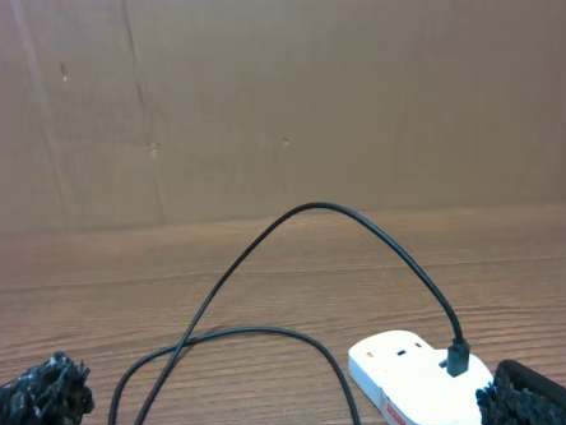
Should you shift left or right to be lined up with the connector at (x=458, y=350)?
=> right
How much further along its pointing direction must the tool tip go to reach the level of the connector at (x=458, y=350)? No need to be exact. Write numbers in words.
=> one hundred twenty-nine millimetres
